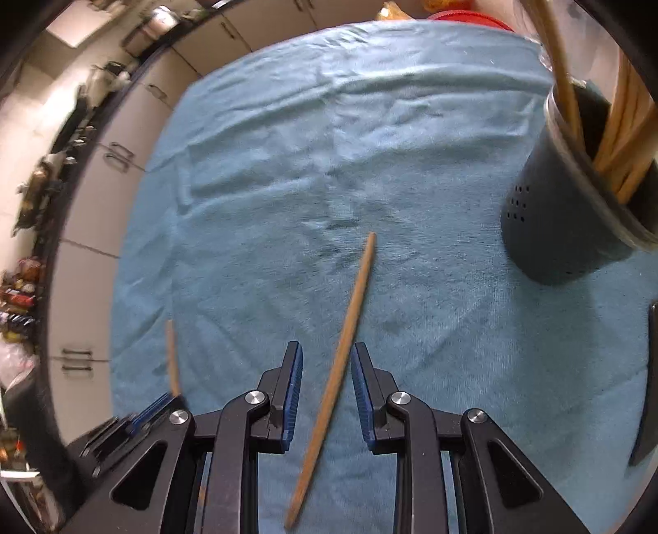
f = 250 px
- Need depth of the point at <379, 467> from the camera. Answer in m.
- Roughly 0.127 m.
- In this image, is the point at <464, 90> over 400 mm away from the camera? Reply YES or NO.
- NO
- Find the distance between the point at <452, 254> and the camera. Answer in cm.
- I'd say 14.1 cm.
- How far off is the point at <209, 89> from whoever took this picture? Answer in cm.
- I'd estimate 29.0 cm.
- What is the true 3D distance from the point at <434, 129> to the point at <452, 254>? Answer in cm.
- Looks like 10.6 cm.
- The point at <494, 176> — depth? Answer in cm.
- Roughly 13.8 cm.
